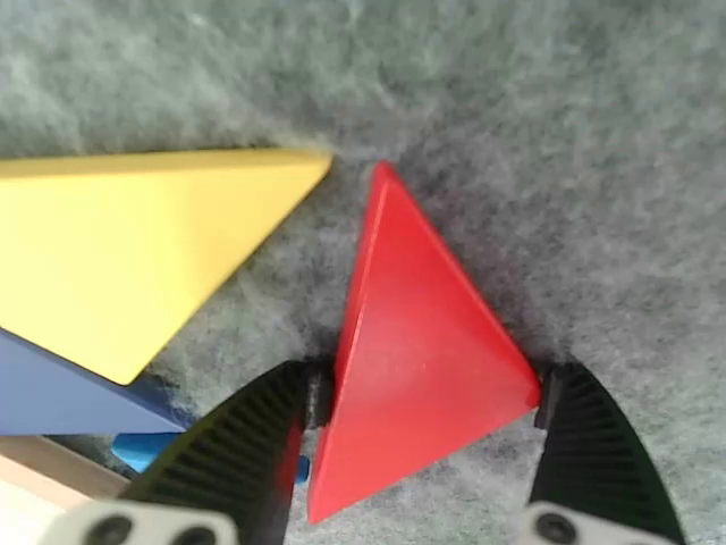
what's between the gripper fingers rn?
a red triangular block
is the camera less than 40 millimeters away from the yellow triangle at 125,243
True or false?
false
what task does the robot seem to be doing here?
It looks like it's picking up or placing colored, flat-sided shape pieces, maybe for a tangram-style puzzle.
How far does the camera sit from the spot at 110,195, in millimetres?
95
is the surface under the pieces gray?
Yes, it's a mottled gray surface.
